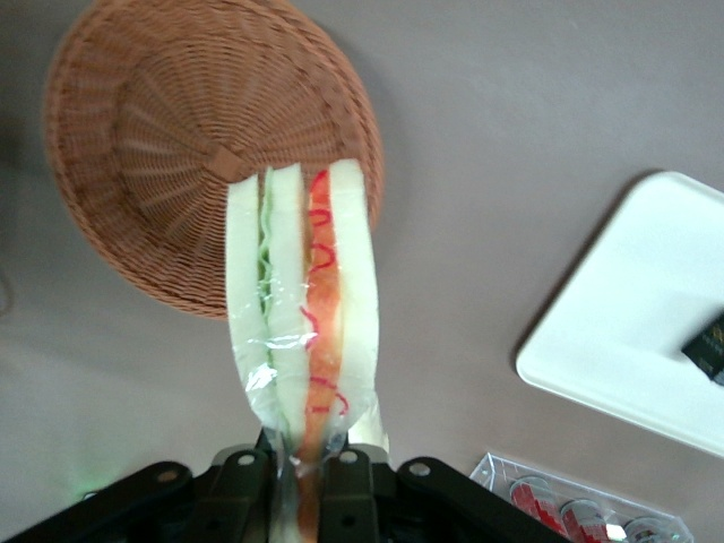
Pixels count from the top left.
Q1. Need to know the nearer one: the sandwich at [304, 327] or point [152, 84].
A1. the sandwich at [304, 327]

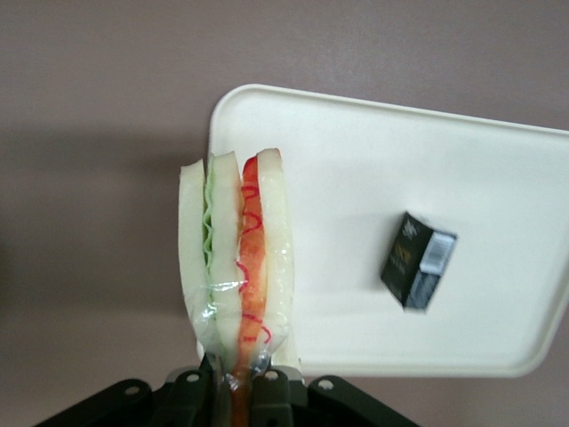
Q2. Need to know the nearer one: point [508, 408] or point [268, 108].
A2. point [268, 108]

